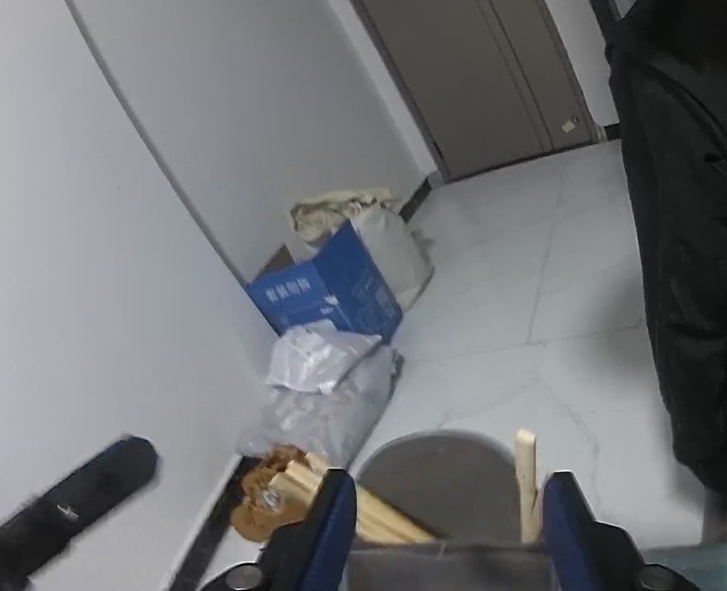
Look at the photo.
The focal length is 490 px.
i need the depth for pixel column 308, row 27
about 1.97 m

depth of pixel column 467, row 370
about 1.20 m

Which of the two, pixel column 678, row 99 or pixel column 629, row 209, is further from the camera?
pixel column 629, row 209

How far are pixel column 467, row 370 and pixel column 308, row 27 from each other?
about 1.69 m

